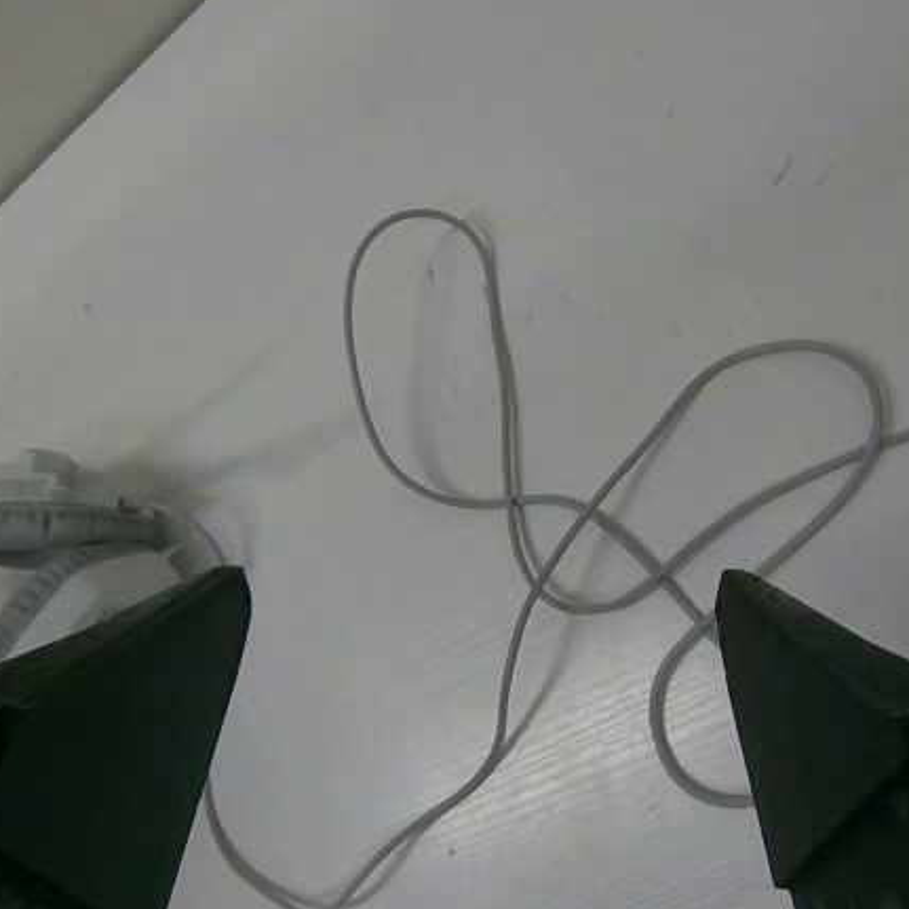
(1) Ignoring left-right and up-down, how far ahead of the fingers along the approach axis is the grey headphones? [cm] Return JSON.
Solution: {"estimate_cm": 17.6}
(2) Side of the grey headphones with respect to the end effector: left or right? Return JSON.
Solution: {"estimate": "left"}
